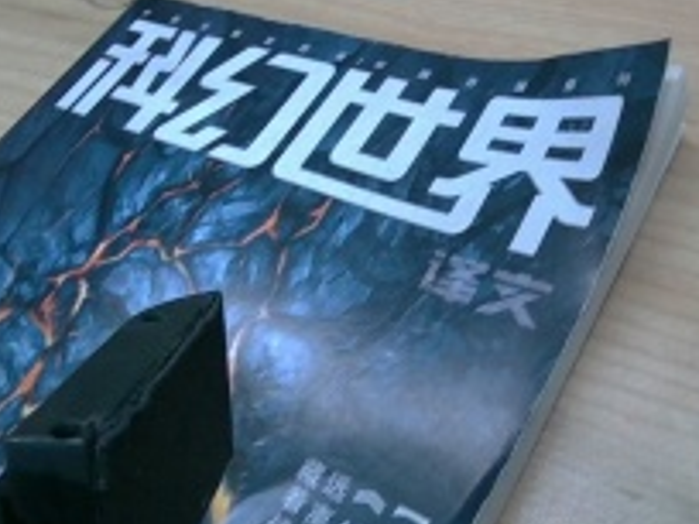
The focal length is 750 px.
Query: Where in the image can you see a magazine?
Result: column 296, row 251
